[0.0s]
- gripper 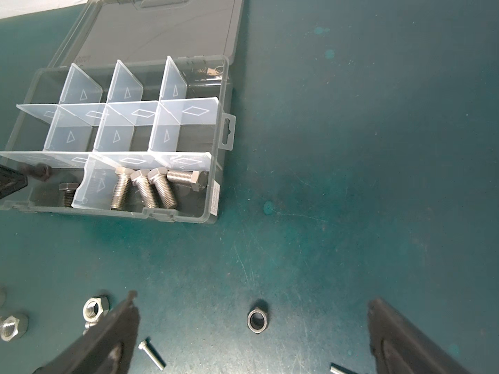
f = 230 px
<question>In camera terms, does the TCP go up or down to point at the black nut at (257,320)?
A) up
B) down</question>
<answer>B</answer>
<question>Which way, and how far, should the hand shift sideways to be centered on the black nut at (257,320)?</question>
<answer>0.9 cm right</answer>
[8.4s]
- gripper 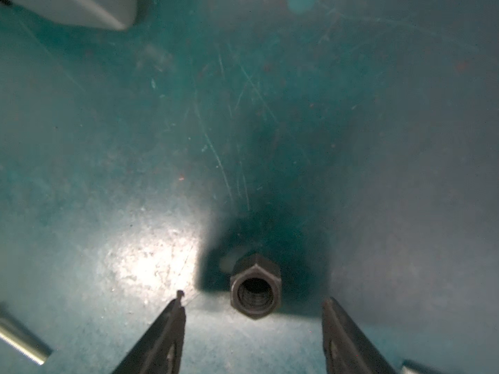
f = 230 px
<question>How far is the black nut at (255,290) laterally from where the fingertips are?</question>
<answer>0.3 cm right</answer>
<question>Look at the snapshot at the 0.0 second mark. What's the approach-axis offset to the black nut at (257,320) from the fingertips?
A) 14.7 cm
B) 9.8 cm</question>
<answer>B</answer>
